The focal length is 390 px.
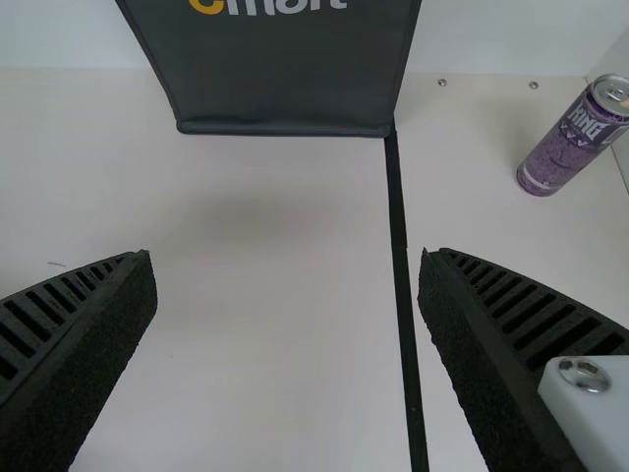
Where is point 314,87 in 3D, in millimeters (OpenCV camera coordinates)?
(-2, -180, 466)

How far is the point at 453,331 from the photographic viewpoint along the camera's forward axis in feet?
0.299

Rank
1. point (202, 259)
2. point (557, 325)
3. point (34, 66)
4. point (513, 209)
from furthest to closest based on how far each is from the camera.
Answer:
point (34, 66) → point (513, 209) → point (202, 259) → point (557, 325)

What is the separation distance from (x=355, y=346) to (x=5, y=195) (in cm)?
48.1

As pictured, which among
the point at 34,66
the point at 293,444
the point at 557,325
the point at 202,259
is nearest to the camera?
the point at 557,325

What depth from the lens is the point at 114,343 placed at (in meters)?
0.089

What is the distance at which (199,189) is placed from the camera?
0.499m

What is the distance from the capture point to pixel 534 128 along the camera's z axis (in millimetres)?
550

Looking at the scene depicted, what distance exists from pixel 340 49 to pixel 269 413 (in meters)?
0.390

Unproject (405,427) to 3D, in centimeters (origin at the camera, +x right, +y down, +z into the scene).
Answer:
(9.1, 19.3, 38.7)

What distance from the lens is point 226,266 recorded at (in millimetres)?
456

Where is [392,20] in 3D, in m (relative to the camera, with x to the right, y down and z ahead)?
(0.079, -0.219, 0.390)

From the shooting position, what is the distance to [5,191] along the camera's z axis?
1.626ft

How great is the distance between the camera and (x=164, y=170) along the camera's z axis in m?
0.511

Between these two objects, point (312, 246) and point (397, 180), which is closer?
point (312, 246)

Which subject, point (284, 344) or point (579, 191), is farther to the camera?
point (579, 191)

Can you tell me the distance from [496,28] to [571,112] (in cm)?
19.9

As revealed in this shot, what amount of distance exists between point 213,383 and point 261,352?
0.190ft

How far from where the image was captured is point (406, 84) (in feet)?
1.904

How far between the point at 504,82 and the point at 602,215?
0.799 feet

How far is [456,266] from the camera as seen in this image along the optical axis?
0.335 feet

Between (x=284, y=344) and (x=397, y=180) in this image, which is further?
(x=397, y=180)

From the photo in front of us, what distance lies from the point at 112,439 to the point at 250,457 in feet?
0.455
